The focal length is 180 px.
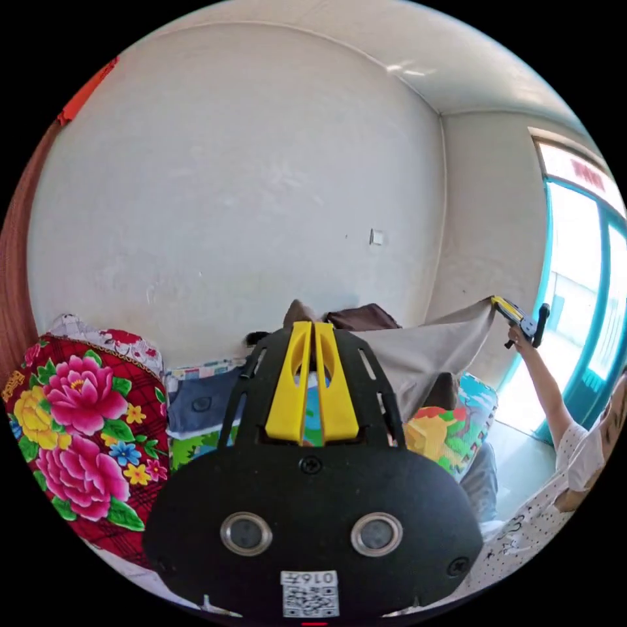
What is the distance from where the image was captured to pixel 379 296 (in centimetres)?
127.5

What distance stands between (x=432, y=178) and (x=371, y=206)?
3.029 feet

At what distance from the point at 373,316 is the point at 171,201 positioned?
3.598 ft

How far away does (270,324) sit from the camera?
0.909 metres

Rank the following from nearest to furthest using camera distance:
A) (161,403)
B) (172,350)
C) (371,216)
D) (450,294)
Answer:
(161,403), (172,350), (371,216), (450,294)

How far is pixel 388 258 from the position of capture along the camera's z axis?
118.0 cm

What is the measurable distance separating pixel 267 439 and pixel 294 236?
33.90 inches

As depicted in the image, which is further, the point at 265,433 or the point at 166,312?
the point at 166,312

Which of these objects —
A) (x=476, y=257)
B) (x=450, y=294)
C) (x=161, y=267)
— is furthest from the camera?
(x=450, y=294)

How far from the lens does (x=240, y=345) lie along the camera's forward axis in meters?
0.860

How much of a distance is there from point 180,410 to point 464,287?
7.082 feet

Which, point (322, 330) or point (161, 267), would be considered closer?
point (322, 330)

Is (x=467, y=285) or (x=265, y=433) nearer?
(x=265, y=433)

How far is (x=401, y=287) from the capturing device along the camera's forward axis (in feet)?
4.520

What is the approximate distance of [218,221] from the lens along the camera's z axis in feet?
1.988

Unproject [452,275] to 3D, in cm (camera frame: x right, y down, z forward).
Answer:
(132.7, -43.1, 146.3)

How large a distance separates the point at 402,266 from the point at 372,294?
37.4 centimetres

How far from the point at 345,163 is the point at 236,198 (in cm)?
60.9

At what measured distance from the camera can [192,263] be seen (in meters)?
0.613

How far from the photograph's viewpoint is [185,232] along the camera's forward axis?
55.4cm

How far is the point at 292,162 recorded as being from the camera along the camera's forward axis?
0.648 m

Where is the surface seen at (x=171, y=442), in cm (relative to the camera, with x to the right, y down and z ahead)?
(-45.7, 38.7, 39.5)

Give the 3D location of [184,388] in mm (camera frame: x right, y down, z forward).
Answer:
(-526, 276, 598)
